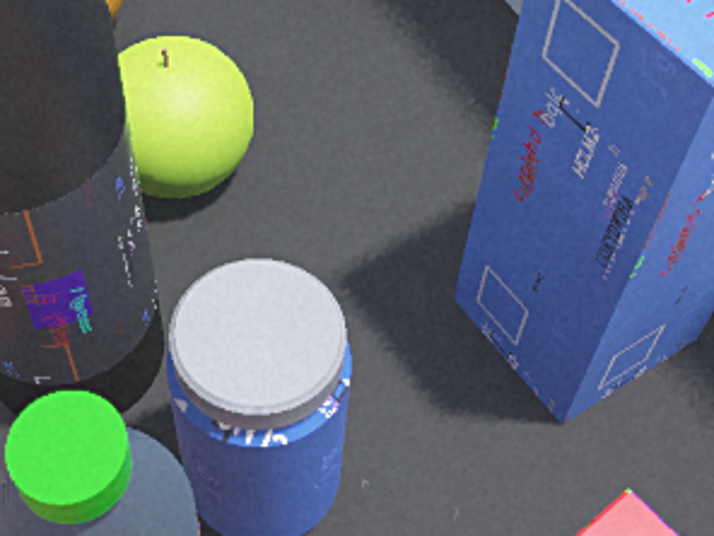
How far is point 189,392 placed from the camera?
349mm

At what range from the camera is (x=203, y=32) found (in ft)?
1.898

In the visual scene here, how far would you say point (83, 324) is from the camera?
0.393m

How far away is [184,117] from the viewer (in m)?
0.468

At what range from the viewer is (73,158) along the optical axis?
32.4 cm

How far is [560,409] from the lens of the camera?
46.4 cm

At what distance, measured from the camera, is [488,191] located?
1.403 feet

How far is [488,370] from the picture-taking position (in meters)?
0.481
